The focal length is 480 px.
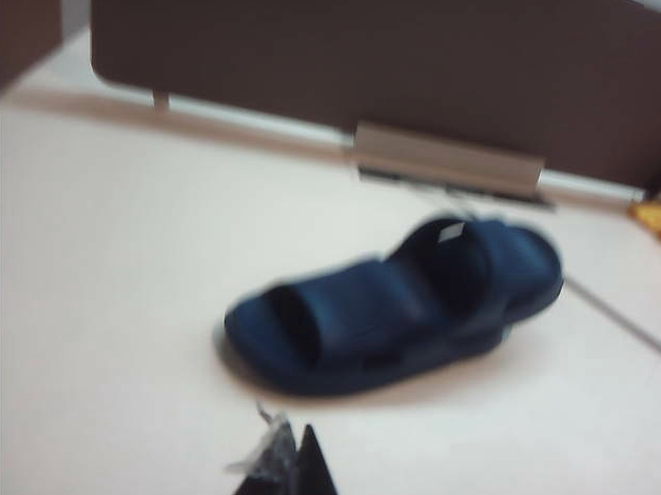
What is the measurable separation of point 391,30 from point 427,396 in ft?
1.885

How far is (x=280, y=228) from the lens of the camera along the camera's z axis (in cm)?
56.9

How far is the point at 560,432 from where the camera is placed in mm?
410

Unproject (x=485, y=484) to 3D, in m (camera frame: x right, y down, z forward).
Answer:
(0.113, 0.174, 0.349)

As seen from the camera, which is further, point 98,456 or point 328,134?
point 328,134

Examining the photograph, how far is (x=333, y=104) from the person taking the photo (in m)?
0.809

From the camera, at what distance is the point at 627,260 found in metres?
0.744

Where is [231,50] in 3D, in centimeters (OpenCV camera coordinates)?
(-15.1, -30.2, 74.0)

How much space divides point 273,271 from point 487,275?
0.214 meters

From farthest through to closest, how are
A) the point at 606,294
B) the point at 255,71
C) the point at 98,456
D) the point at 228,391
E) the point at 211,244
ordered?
1. the point at 255,71
2. the point at 606,294
3. the point at 211,244
4. the point at 228,391
5. the point at 98,456

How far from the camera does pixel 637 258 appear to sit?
2.484 ft

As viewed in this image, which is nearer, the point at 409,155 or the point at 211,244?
the point at 211,244

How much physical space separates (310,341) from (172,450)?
12.2 cm

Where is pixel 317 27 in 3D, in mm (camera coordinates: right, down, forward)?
(-19, -334, 733)

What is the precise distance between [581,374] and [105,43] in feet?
2.503

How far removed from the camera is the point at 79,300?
399 millimetres

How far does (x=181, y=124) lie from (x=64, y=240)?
33.9 cm

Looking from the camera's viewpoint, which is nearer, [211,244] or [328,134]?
[211,244]

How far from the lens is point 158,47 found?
0.728 m

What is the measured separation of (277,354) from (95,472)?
0.138 metres

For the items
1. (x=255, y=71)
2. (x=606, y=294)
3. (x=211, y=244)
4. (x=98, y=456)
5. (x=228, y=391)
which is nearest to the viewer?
(x=98, y=456)

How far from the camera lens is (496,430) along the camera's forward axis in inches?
15.52

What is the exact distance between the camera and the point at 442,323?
15.66 inches
